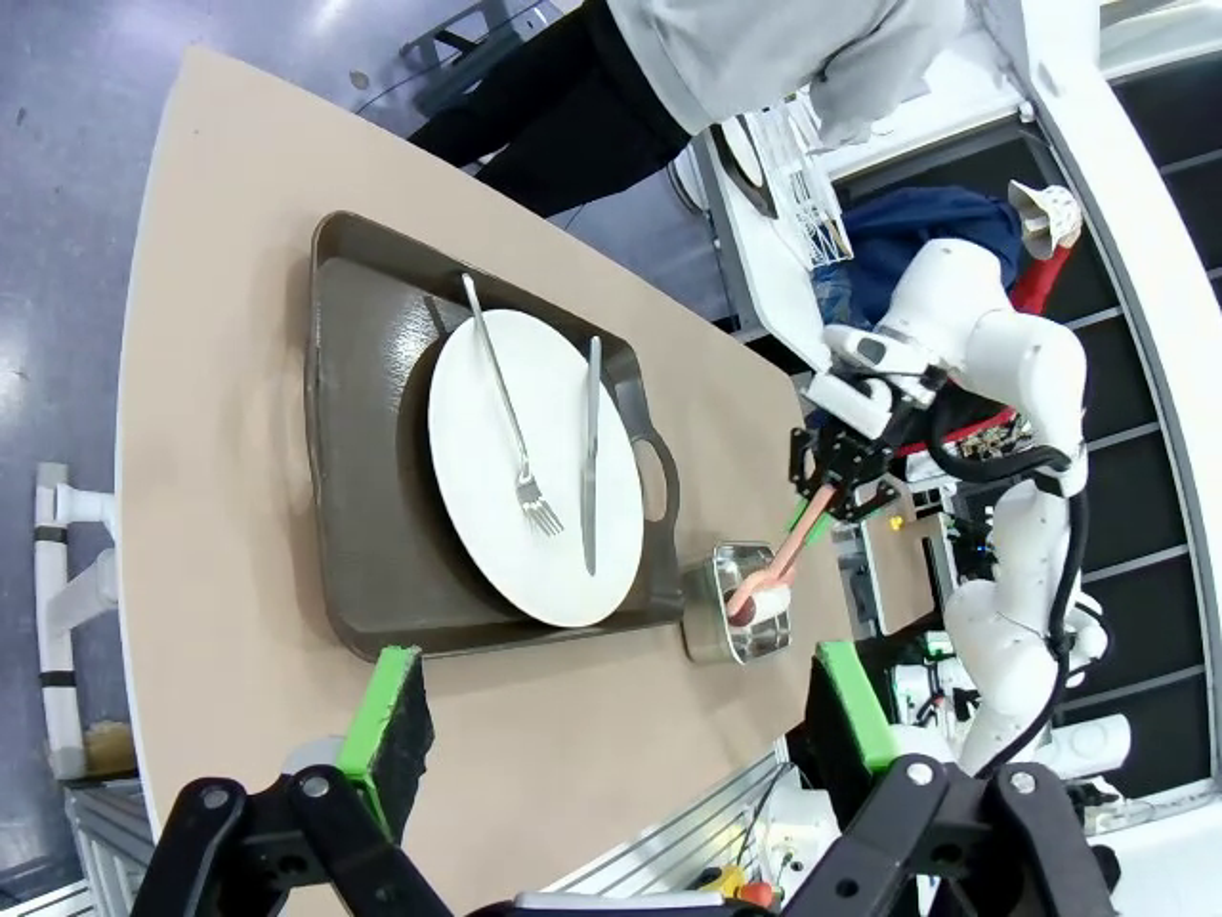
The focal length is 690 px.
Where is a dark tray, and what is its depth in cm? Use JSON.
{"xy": [401, 577], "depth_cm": 41.1}
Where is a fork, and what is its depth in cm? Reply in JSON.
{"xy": [541, 514], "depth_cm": 52.4}
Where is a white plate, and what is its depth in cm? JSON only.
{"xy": [531, 568], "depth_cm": 50.1}
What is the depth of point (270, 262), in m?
0.385
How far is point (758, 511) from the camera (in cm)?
96.0
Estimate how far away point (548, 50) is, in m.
1.064
